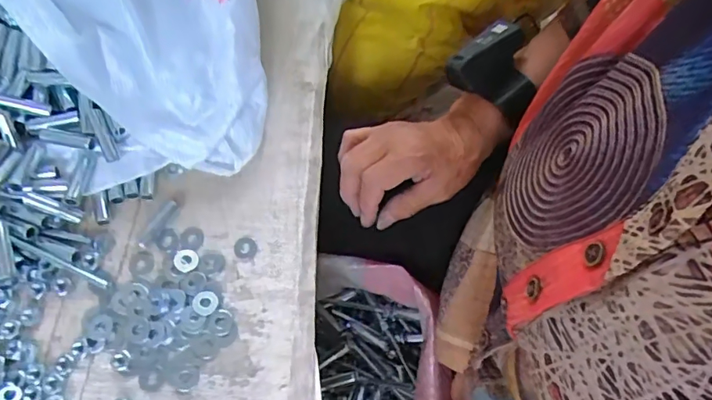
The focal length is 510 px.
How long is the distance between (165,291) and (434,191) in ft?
0.73

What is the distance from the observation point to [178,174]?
0.42 meters

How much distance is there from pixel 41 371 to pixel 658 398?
1.233 ft

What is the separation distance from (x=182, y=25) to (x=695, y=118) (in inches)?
12.64

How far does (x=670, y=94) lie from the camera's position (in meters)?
0.23

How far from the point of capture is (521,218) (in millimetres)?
306

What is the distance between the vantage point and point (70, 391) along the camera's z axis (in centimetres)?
35.5

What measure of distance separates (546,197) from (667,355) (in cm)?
10.1

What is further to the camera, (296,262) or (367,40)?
(367,40)

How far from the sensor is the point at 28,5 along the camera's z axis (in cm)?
31.6

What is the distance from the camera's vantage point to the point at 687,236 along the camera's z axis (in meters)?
0.21

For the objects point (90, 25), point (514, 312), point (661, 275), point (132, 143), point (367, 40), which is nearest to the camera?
point (661, 275)

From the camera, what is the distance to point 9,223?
0.38 meters

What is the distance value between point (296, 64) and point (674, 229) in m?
0.34

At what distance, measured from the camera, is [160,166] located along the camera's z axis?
404mm

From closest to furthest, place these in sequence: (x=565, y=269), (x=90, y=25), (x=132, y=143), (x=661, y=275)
(x=661, y=275)
(x=565, y=269)
(x=90, y=25)
(x=132, y=143)

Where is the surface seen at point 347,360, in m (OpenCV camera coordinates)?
(-0.009, 0.167, 0.533)

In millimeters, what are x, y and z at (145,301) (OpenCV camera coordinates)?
(-155, 75, 378)

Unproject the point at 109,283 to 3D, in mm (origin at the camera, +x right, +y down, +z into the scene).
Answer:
(-184, 63, 382)

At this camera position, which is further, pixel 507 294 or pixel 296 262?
pixel 296 262

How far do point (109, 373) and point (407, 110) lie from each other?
448mm

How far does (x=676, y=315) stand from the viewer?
0.708ft
